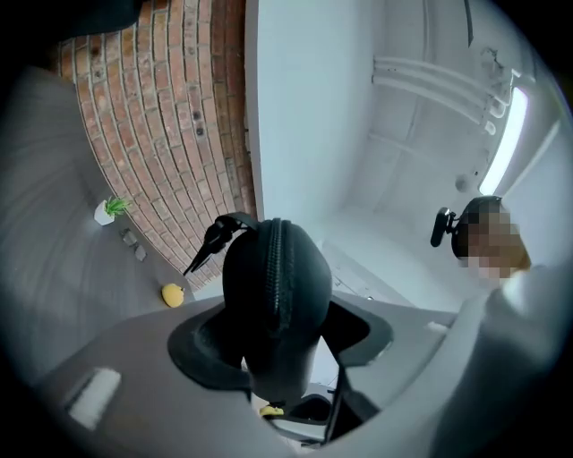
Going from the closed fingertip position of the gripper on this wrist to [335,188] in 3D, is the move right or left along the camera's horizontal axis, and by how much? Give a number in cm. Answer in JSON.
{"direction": "right", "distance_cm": 60.4}

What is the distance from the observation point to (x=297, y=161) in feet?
2.71

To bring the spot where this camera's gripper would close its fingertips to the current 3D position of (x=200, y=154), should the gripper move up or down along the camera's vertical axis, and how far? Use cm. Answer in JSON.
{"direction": "up", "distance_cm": 38.5}

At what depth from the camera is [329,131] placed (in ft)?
2.84

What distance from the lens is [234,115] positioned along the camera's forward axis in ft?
1.69

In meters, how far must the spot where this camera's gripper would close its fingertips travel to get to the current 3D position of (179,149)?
0.68

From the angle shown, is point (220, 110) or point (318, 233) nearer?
point (220, 110)

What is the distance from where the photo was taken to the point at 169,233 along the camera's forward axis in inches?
23.62

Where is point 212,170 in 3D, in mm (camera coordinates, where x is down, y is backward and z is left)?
(-282, -609, 360)

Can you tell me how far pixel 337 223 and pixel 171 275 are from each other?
1.88 meters

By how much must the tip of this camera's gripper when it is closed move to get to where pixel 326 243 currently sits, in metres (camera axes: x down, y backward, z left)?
(0.174, -1.563, -0.535)

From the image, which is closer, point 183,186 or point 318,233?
point 183,186

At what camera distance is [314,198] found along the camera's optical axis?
1282mm

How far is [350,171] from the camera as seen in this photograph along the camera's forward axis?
1.58m

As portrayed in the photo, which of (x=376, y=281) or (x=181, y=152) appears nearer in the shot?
(x=181, y=152)

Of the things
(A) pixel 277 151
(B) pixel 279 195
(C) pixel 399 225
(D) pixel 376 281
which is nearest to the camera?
(A) pixel 277 151

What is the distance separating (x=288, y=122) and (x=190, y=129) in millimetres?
472

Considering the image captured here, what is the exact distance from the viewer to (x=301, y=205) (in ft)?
3.84

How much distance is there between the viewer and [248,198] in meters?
0.88

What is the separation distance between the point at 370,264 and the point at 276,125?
1.64 m

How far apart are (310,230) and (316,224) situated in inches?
6.66

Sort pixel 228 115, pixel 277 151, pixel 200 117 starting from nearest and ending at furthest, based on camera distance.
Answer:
pixel 200 117 → pixel 228 115 → pixel 277 151

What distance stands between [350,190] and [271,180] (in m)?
1.69

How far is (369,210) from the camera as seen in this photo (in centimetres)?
200.3

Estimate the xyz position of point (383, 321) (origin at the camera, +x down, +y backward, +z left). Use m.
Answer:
(0.049, -0.051, -0.051)

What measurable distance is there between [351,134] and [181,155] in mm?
1425

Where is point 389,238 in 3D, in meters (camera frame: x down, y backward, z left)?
(0.176, -1.634, -1.512)
